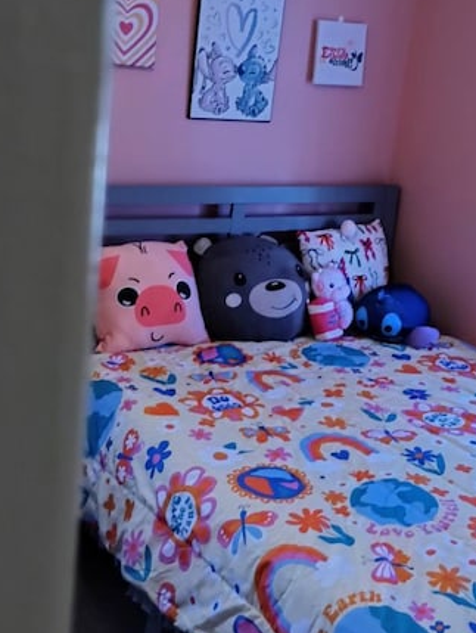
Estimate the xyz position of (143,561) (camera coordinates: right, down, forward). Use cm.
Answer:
(-23, 61, 241)

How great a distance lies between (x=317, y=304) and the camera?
11.4ft

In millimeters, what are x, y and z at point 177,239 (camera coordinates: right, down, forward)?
(-219, -281, 3427)

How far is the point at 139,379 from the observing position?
2869mm

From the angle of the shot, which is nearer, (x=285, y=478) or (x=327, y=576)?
(x=327, y=576)

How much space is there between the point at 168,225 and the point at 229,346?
50 cm

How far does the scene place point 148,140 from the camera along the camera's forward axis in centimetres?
330

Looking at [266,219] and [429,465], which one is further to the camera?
[266,219]

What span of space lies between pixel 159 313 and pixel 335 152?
1.10 m

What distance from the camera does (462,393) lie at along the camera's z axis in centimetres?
302

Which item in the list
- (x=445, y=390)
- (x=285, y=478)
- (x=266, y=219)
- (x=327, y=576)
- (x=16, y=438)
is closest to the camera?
(x=16, y=438)

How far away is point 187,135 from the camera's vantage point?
11.1 ft

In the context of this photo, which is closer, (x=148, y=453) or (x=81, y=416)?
(x=81, y=416)

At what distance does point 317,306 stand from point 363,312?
8.6 inches

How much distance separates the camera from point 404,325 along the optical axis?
3.54m

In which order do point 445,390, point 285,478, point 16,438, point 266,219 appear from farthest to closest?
point 266,219 > point 445,390 > point 285,478 > point 16,438

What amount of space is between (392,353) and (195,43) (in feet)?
4.30

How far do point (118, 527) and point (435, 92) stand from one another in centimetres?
217

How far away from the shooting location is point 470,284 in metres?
3.64

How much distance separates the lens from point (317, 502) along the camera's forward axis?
2260mm

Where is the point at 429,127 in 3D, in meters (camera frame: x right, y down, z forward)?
(0.78, -0.77, 3.74)

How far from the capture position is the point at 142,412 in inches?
104

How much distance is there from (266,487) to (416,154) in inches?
77.8
